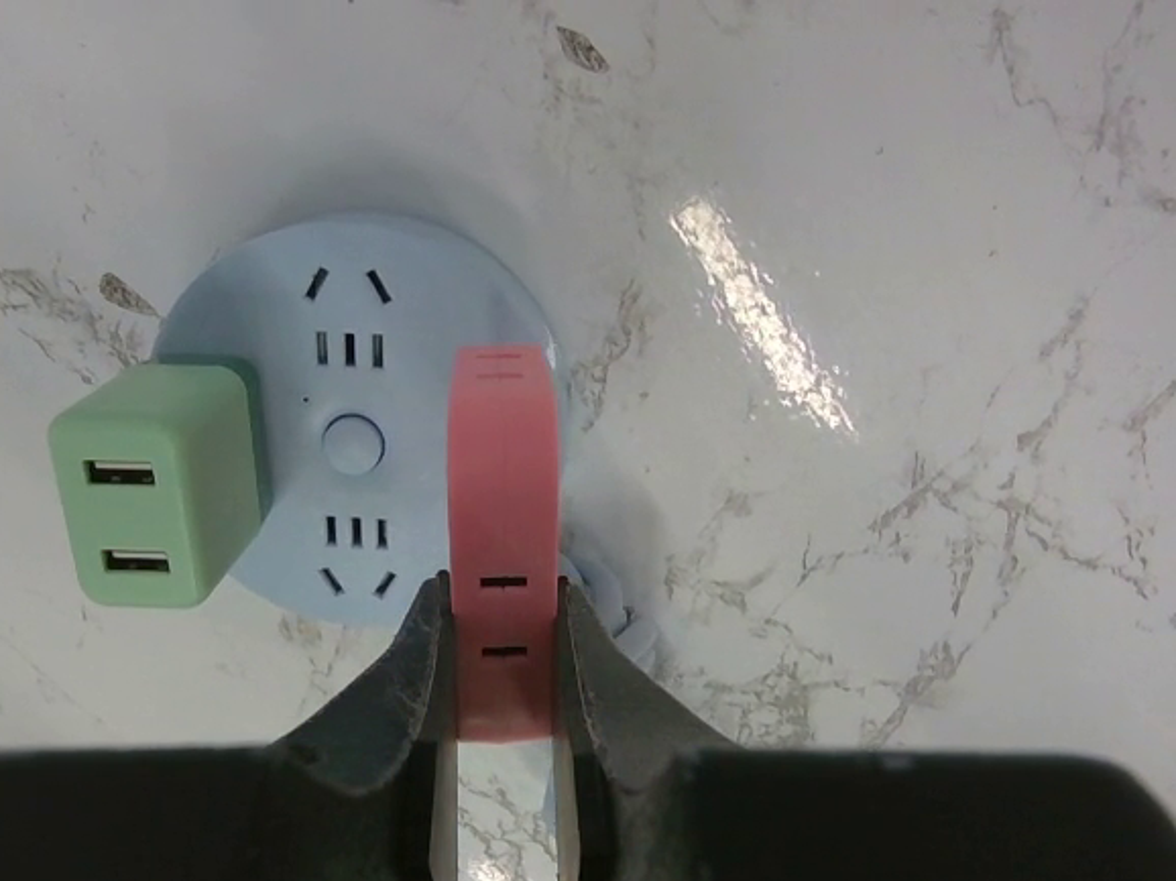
Input: Can you estimate how wide the green USB plug near <155, 462> actually is? I need it in millimeters. Tell me briefly.
Output: Close to 40 mm.
Input: Find the distance between the green USB plug near <155, 462> and the camera. I need it in millimeters. Tell me briefly.
Output: About 143 mm from the camera.
